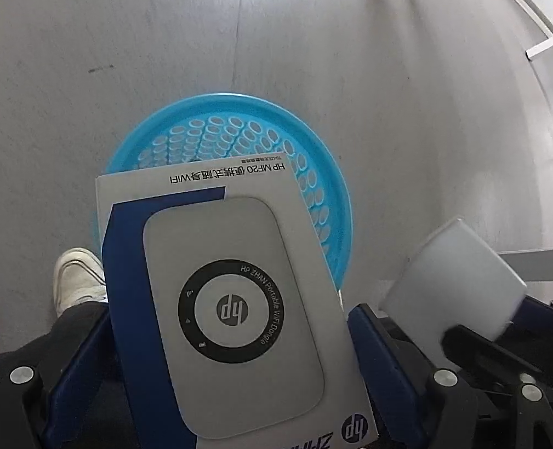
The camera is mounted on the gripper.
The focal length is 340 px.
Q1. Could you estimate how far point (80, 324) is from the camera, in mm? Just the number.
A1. 86

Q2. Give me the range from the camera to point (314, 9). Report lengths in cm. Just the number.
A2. 69.8

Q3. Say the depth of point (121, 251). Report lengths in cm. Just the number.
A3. 9.7

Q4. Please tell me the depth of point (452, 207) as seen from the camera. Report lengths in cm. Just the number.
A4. 78.8

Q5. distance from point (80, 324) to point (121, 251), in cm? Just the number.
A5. 2.7

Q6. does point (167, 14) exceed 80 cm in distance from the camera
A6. no

